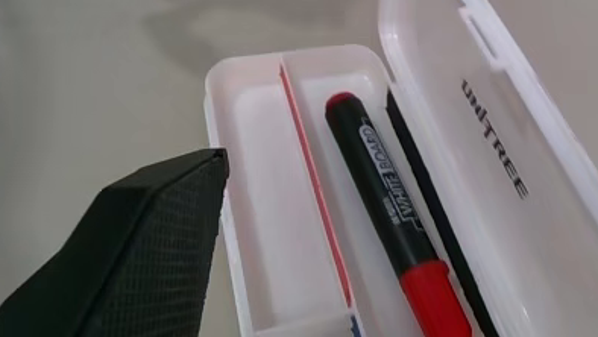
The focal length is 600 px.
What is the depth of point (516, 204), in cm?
21.0
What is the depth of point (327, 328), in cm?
23.1
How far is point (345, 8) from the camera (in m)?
0.356
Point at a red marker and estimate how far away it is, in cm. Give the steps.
Location: (421, 270)
Edges: (377, 234), (417, 215)
Span in pixels = sqrt((417 - 377)^2 + (234 - 215)^2) = 44 px
Actual span: about 1.8 cm
Distance from the camera = focal length * actual span / span in pixels = 600 * 1.8 / 44 = 24.5 cm
